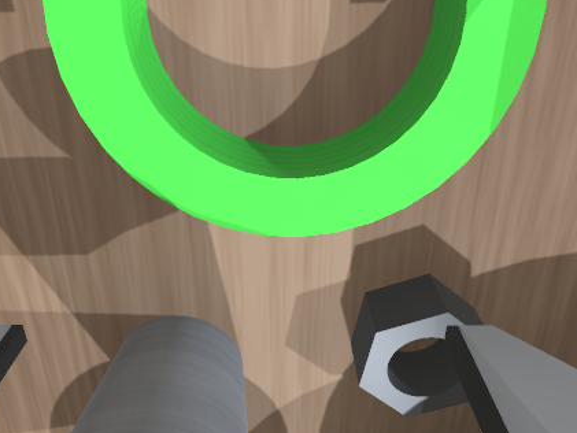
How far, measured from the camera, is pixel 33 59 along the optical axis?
133 millimetres

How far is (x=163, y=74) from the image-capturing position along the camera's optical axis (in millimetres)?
133

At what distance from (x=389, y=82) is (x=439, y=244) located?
0.186 ft

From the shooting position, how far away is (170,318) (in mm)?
174

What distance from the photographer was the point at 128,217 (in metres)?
0.16

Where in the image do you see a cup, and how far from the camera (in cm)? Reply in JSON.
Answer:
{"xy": [159, 432], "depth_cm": 12.8}

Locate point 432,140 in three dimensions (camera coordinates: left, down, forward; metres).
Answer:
(-0.035, -0.019, 0.122)

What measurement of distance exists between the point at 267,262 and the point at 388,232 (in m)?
0.04

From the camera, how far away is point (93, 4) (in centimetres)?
10.5

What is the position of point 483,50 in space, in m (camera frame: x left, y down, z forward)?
(-0.044, -0.038, 0.112)

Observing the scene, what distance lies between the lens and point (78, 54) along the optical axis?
0.11 meters

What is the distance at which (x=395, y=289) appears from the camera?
0.17 metres

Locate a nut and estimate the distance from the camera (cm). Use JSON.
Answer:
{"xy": [399, 325], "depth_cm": 15.4}

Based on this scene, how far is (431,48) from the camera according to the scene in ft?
0.42
